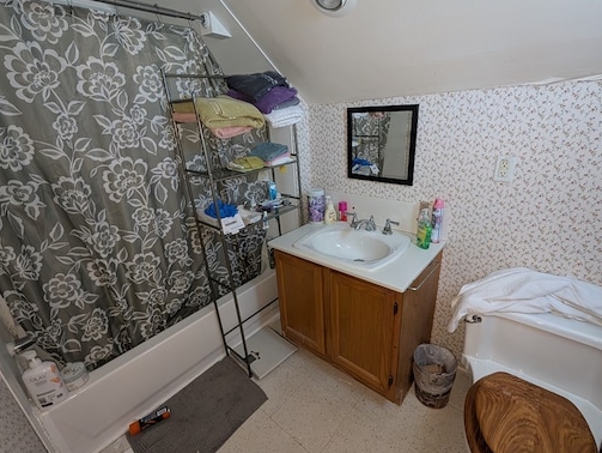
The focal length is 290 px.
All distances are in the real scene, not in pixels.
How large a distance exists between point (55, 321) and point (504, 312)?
1.94 meters

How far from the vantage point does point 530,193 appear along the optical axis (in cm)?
122

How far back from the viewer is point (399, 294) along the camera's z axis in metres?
1.21

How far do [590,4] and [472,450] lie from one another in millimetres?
1453

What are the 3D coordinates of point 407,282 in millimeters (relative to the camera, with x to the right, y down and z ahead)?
(456, 234, 1205)

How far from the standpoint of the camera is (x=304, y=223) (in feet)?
6.79

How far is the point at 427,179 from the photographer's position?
150 cm

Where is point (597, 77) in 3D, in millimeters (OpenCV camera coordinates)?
(1069, -536, 975)

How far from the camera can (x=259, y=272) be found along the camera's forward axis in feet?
6.99

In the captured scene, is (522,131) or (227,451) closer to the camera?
(522,131)

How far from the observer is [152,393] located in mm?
1620

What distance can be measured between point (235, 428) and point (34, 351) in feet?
3.18

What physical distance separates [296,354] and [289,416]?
15.8 inches

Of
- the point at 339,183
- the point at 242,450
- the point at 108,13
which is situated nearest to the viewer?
the point at 108,13

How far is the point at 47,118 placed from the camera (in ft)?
3.69

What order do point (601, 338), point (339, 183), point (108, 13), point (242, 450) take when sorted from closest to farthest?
point (601, 338) → point (108, 13) → point (242, 450) → point (339, 183)

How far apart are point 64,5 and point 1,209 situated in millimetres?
796

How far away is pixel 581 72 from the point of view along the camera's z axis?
0.99 m

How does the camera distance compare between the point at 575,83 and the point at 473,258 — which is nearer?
the point at 575,83

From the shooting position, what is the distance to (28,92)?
1.07 m

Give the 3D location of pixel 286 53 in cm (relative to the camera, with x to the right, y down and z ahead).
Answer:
(-7, -89, 145)

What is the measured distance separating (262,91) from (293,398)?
5.44 feet

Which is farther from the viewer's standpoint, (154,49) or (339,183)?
(339,183)
